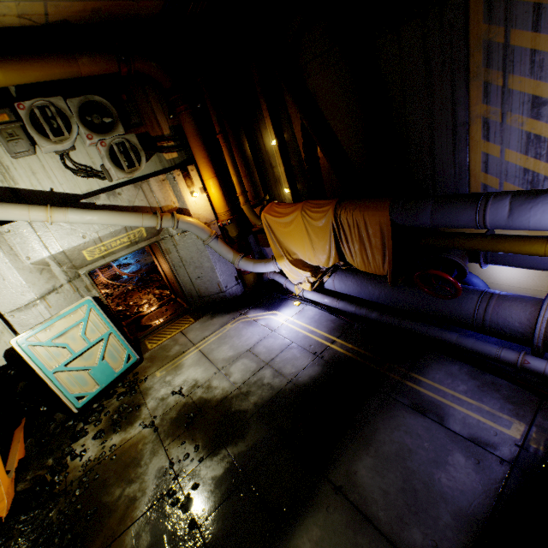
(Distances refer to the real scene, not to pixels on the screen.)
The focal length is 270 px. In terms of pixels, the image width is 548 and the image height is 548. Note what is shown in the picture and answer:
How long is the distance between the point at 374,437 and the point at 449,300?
2.59 metres

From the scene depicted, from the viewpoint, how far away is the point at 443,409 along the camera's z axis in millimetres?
3781

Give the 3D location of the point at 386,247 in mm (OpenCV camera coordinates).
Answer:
(2100, -503, 5109)

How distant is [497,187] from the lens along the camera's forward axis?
14.4ft

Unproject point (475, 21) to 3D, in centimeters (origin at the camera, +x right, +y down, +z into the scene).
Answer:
(274, -342, 372)

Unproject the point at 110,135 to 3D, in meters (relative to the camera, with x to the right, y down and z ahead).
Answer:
(-3.58, -3.02, 5.98)

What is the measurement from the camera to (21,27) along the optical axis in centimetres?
516

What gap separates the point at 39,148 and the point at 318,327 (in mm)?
7125

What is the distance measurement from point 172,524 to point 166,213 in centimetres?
605

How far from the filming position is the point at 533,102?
3.67 metres

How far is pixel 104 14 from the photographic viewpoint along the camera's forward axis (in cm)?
554

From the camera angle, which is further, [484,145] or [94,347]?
[94,347]

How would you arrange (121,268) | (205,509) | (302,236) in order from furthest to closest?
(121,268), (302,236), (205,509)

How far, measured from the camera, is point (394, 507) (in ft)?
9.91

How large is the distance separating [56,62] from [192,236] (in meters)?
4.33

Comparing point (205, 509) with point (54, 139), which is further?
point (54, 139)

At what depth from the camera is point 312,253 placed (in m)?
6.69

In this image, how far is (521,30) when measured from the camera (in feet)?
11.3

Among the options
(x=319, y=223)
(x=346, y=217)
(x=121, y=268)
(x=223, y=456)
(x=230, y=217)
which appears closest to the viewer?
(x=223, y=456)

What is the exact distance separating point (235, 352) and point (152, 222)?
374 centimetres

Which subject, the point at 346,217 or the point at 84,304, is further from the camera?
the point at 84,304

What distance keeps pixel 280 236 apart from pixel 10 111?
5.94 meters

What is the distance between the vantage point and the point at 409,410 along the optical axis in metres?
3.91
